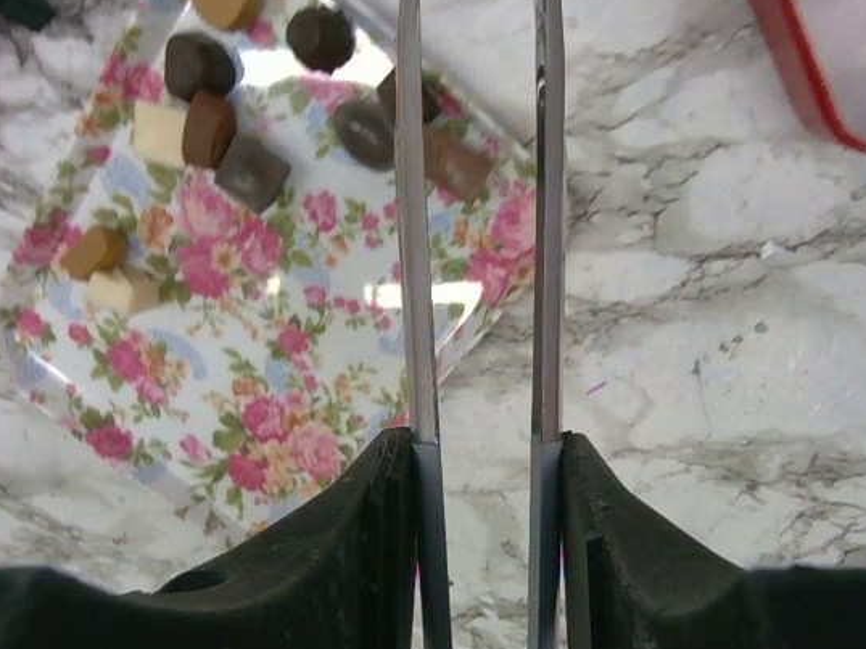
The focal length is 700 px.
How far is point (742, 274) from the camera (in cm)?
32.2
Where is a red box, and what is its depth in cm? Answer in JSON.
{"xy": [779, 29], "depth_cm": 25.4}
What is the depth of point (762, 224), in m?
0.312
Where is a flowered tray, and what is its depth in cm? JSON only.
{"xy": [229, 390], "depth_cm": 39.0}
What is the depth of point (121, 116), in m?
0.340
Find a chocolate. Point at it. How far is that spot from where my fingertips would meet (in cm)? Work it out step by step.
Where the fingertips would meet: pixel (491, 444), depth ≈ 14.9 cm
Chocolate: pixel (202, 70), depth ≈ 31.0 cm
Ahead = object depth - fingertip depth = 31.0 - 14.9 = 16.1 cm
Right of the fingertips ≈ -13.5 cm
Down from the fingertips ≈ -14.6 cm
Total distance = √(ahead² + right² + down²) = √(16.1² + (-13.5)² + (-14.6)²) = 25.6 cm
